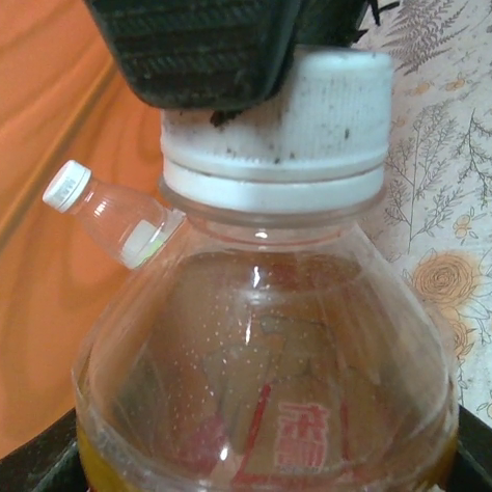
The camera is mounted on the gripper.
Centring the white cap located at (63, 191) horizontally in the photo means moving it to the right.
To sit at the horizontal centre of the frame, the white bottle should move right.
